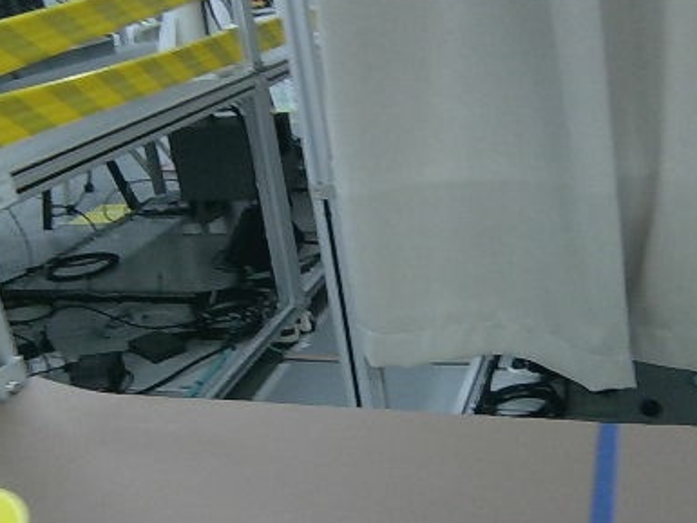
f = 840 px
> Tell me the distance from the camera to pixel (598, 266). In cm, please.
64.1 centimeters
> Tell me the distance from the camera to pixel (630, 254). In cm, please.
65.8 centimeters
> Tell me the distance from the camera to pixel (178, 402). In cm, please.
54.5 centimeters
